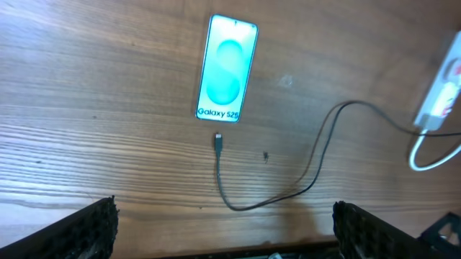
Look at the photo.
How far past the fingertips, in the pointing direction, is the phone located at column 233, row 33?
27 cm
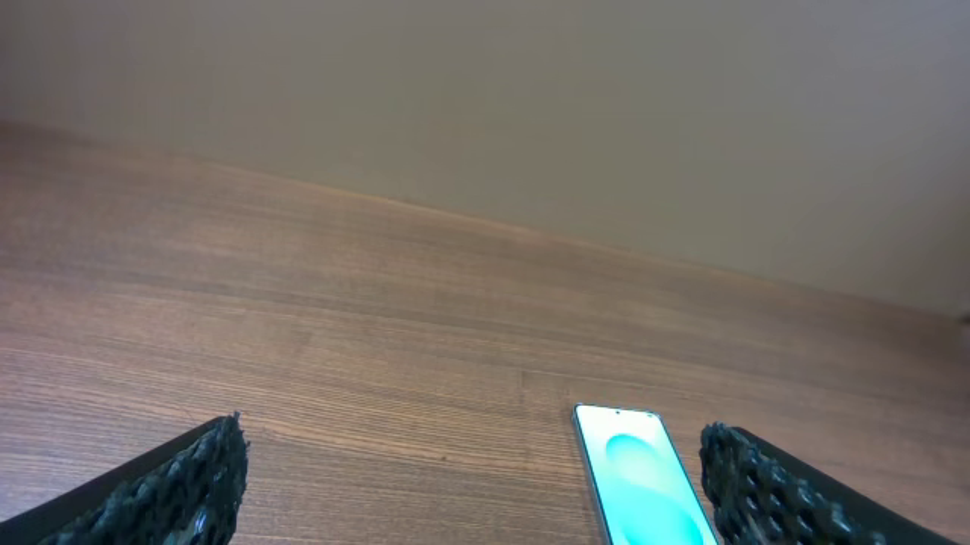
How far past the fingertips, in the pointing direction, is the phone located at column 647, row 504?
13 cm
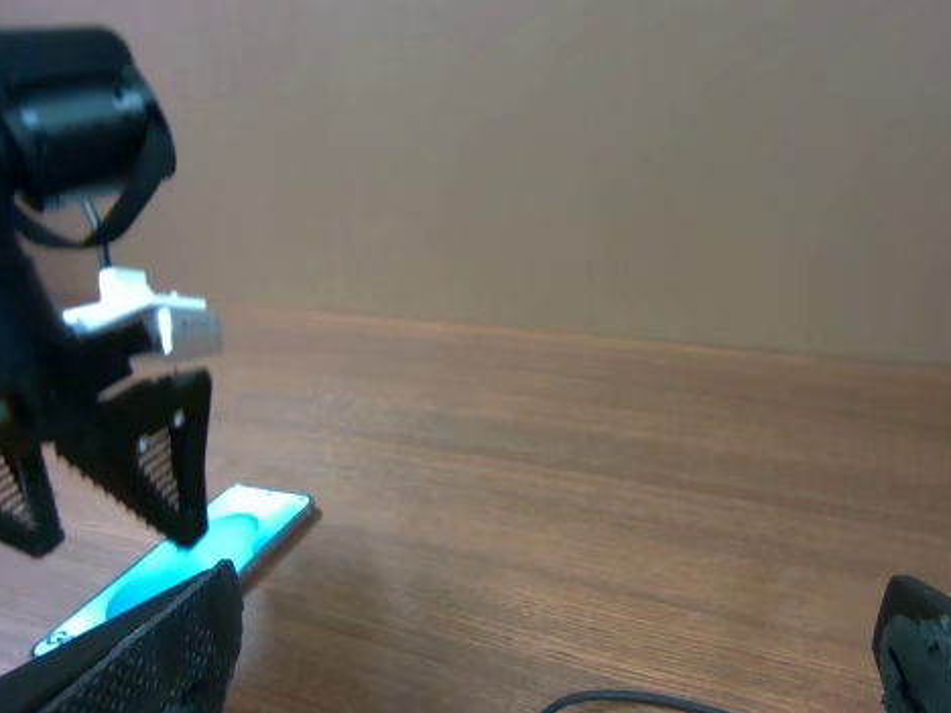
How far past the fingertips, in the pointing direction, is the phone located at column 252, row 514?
26 cm
